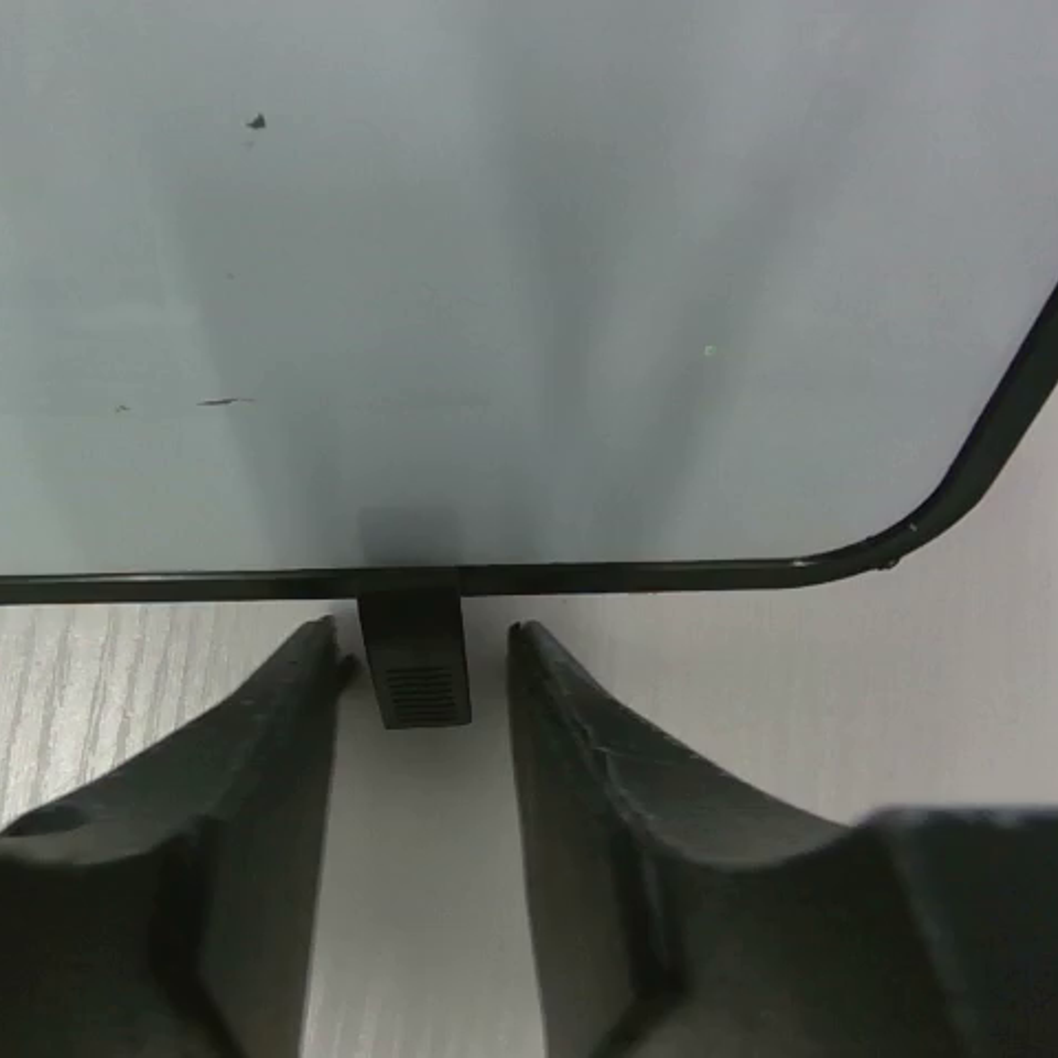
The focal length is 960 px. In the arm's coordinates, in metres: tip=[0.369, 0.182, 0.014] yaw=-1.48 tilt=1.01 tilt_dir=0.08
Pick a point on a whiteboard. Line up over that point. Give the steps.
Whiteboard: pixel (27, 287)
Where the gripper would land: (419, 639)
Offset right in the picture ≈ -0.037 m
Offset up in the picture ≈ 0.033 m
Picture right, in the arm's axes = (cos(yaw), sin(yaw)) = (cos(-1.48), sin(-1.48)) = (0.091, -0.996)
Picture up, in the arm's axes = (-sin(yaw), cos(yaw)) = (0.996, 0.091)
Move = offset right * picture right + offset up * picture up = -0.037 * (0.091, -0.996) + 0.033 * (0.996, 0.091) = (0.030, 0.040) m
Goal = tip + move = (0.369, 0.182) + (0.030, 0.040) = (0.399, 0.222) m
Length of the move = sqrt(0.030^2 + 0.040^2) = 0.050 m
Lined up before the move (within 0.02 m)? 0.050 >= 0.02, so no
